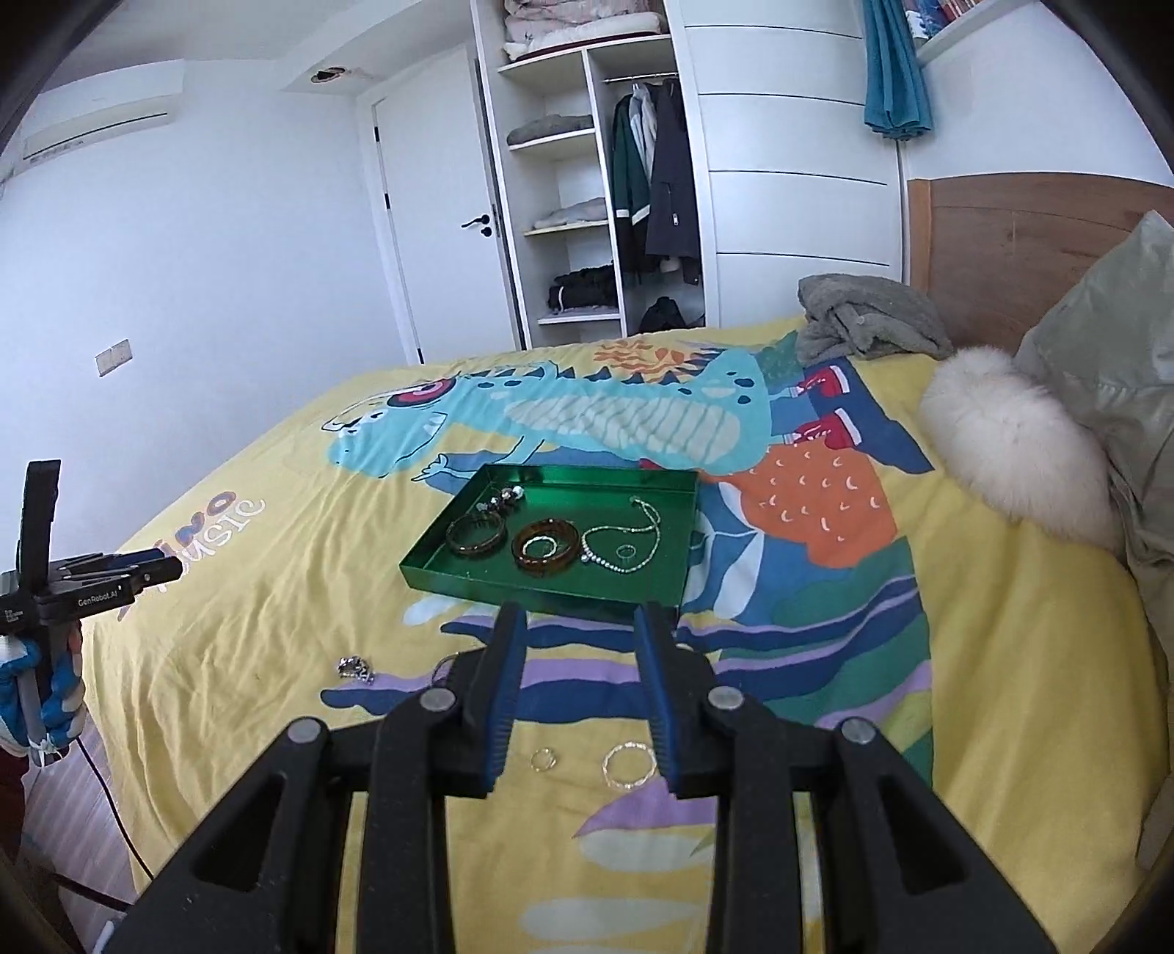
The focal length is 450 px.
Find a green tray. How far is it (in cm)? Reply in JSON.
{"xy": [588, 498], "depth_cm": 57.8}
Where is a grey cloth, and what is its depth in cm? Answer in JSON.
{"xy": [556, 124], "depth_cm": 127.2}
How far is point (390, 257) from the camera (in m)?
2.272
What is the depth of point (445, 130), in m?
1.630
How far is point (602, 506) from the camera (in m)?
0.560
